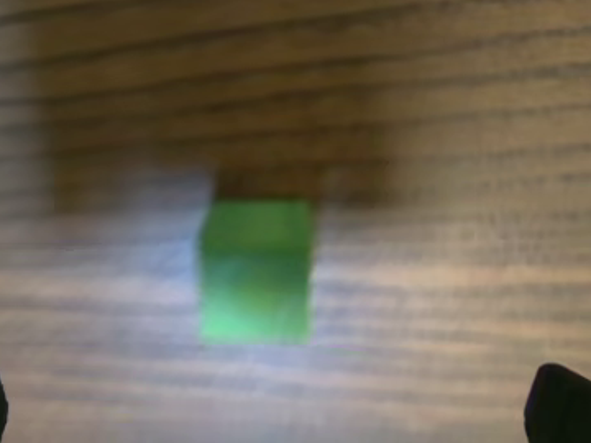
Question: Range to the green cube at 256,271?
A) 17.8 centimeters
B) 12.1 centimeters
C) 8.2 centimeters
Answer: B) 12.1 centimeters

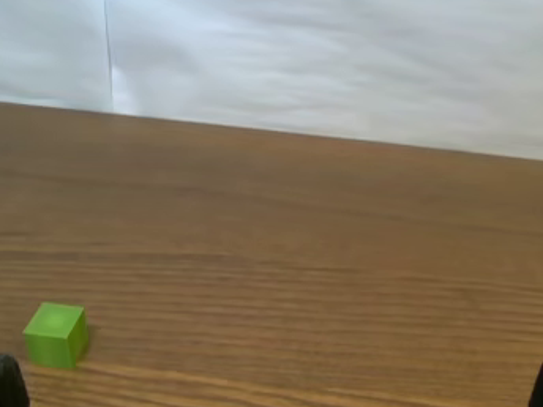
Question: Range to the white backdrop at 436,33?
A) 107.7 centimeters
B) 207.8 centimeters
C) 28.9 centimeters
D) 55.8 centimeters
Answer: D) 55.8 centimeters

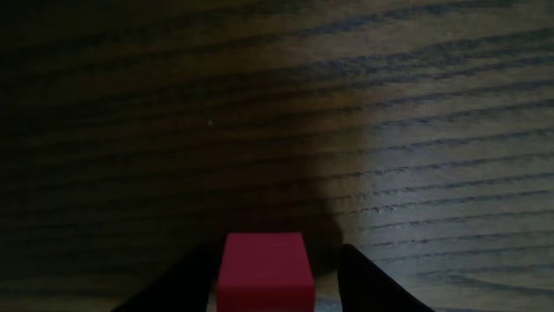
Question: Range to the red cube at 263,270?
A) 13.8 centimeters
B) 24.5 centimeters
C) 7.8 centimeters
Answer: C) 7.8 centimeters

